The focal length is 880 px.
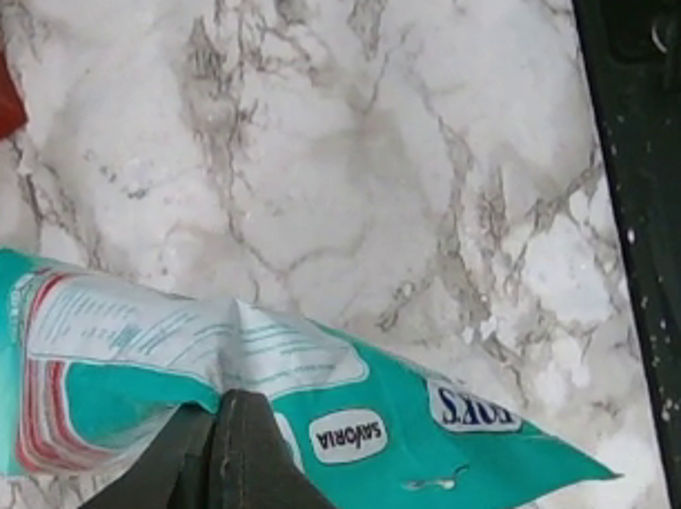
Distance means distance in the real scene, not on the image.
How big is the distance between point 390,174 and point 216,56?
0.390 feet

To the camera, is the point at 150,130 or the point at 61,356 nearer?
the point at 61,356

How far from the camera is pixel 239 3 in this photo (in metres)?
0.502

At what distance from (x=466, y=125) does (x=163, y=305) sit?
0.349 metres

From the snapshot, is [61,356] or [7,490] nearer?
[61,356]

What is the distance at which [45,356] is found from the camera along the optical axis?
16.0cm

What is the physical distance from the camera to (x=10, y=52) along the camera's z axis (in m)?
0.491

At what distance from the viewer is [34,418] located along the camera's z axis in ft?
0.528

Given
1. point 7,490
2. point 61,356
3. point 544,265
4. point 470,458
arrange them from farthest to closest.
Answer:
point 544,265, point 7,490, point 470,458, point 61,356

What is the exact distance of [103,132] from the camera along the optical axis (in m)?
0.477

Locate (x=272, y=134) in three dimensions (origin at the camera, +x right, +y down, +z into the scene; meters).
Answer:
(-0.038, -0.065, 0.478)

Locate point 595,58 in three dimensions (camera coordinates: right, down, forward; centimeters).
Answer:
(13.7, -10.6, 49.4)

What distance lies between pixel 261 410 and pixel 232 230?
334mm

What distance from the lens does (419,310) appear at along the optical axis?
452 millimetres

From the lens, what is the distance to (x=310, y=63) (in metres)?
0.491

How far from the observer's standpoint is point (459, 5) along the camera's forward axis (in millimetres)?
502

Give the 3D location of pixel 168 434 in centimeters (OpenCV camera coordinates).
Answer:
(-2.4, 2.5, 11.9)

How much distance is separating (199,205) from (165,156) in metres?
0.034

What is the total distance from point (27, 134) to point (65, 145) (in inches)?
0.91

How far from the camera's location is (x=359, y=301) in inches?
17.80

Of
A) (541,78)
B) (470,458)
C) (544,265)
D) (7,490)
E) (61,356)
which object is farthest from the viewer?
(541,78)

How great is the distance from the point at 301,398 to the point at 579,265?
1.066 feet

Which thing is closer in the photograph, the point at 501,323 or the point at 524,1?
the point at 501,323
